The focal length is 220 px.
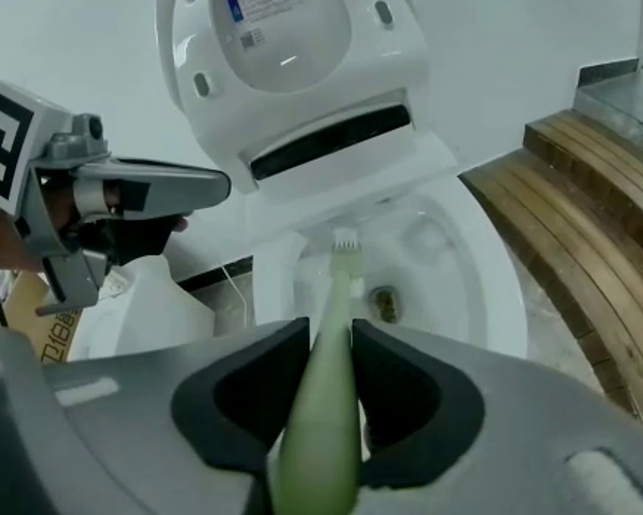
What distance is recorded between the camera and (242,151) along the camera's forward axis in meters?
0.335

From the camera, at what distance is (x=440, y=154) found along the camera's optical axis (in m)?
0.335

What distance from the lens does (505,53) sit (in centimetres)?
36.3

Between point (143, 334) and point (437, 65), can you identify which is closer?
point (437, 65)

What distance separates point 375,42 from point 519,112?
734mm

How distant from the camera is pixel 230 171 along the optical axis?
35.5 centimetres

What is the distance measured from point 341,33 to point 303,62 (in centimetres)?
8.4

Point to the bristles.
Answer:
(344, 244)

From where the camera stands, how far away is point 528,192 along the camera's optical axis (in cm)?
55.0

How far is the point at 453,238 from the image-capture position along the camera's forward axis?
1.036 feet

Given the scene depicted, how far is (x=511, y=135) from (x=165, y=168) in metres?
1.011

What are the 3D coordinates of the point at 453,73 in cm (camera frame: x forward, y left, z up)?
(43.0, -37.4, 50.1)

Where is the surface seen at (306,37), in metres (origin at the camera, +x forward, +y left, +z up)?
(0.261, 0.030, 0.361)

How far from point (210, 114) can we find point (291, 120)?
12.7 centimetres

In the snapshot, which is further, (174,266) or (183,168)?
(174,266)

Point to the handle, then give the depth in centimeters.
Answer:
[319, 419], 8.1 centimeters

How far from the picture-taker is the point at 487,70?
0.413 meters

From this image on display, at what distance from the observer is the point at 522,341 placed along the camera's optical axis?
19.2 cm
